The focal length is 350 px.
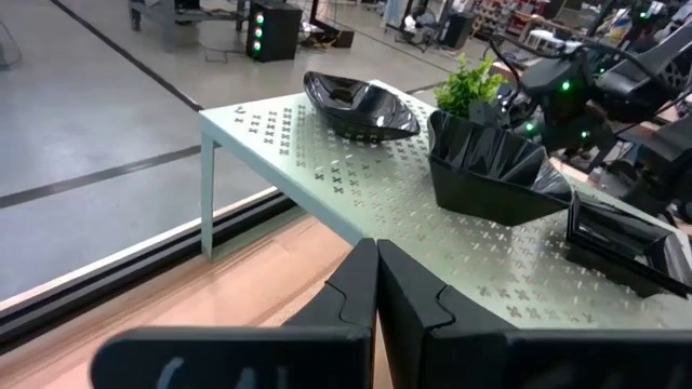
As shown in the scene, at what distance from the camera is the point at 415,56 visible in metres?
4.673

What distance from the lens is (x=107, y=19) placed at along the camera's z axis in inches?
135.06

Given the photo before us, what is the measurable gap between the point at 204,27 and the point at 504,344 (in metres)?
4.488

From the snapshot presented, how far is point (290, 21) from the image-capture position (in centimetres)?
332.9

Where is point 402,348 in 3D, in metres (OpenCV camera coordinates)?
(0.011, 0.032, 0.074)

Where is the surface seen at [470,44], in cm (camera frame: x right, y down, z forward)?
(169.4, -211.2, 481.9)

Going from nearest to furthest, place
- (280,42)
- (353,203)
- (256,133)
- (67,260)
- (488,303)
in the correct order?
(488,303) < (353,203) < (256,133) < (67,260) < (280,42)

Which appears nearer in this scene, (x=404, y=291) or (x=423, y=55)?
(x=404, y=291)

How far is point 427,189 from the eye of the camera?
24.1 centimetres

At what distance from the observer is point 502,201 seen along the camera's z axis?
206 millimetres

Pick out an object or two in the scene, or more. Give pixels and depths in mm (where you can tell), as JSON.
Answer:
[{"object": "bowl", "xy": [357, 105], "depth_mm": 287}, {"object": "pleated dish", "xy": [488, 168]}]

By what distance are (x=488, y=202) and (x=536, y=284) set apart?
0.172 ft

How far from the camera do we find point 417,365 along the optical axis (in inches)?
2.57

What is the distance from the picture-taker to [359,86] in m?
0.299

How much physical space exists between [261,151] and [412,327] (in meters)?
0.184

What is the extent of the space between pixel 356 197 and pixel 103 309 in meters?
0.227

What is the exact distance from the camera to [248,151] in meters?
0.228

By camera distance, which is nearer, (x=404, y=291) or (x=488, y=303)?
(x=404, y=291)
